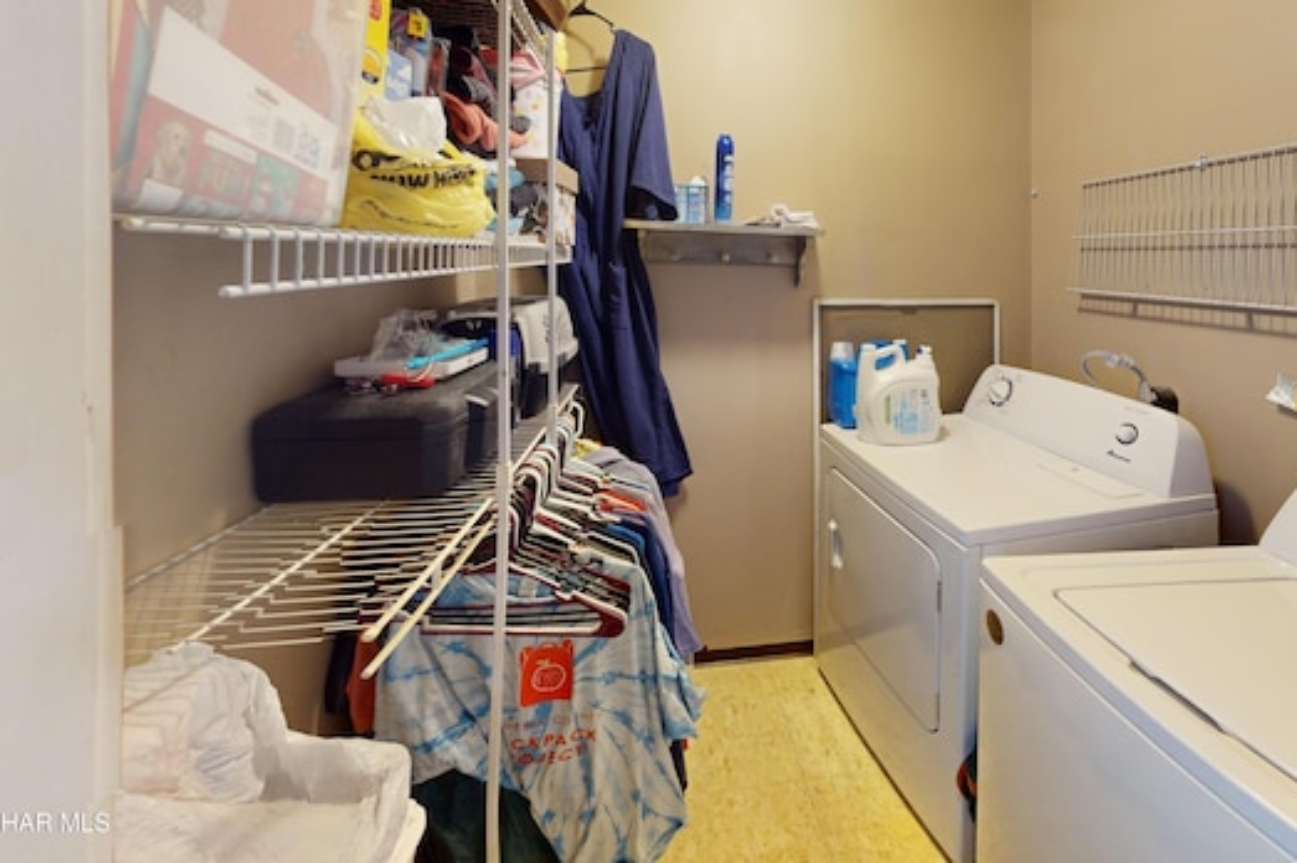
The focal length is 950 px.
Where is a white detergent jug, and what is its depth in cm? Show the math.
Location: (896, 395)
Opposite edges: (889, 345), (906, 442)
Size in the image = sqrt((906 - 889)**2 + (442 - 345)**2) = 98 px
Real size ~ 28.9 cm
Distance = focal length * real size / size in the image = 950 * 28.9 / 98 = 280.2 cm
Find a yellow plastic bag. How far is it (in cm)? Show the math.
Location: (412, 189)
Opposite edges: (350, 172), (492, 209)
Size in the image = sqrt((492 - 350)**2 + (209 - 172)**2) = 147 px
Real size ~ 17.8 cm
Distance = focal length * real size / size in the image = 950 * 17.8 / 147 = 115.0 cm
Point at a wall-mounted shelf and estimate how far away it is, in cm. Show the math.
Location: (308, 564)
Opposite edges: (125, 638), (571, 400)
Size in the image = sqrt((571 - 125)**2 + (638 - 400)**2) = 506 px
Real size ~ 73.0 cm
Distance = focal length * real size / size in the image = 950 * 73.0 / 506 = 137.1 cm
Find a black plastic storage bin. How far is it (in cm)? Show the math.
Location: (375, 440)
Opposite edges: (251, 462), (497, 417)
Size in the image = sqrt((497 - 251)**2 + (462 - 417)**2) = 250 px
Real size ~ 36.1 cm
Distance = focal length * real size / size in the image = 950 * 36.1 / 250 = 137.2 cm
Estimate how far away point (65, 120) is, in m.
0.604
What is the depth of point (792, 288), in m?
3.167
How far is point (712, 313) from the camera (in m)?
3.122
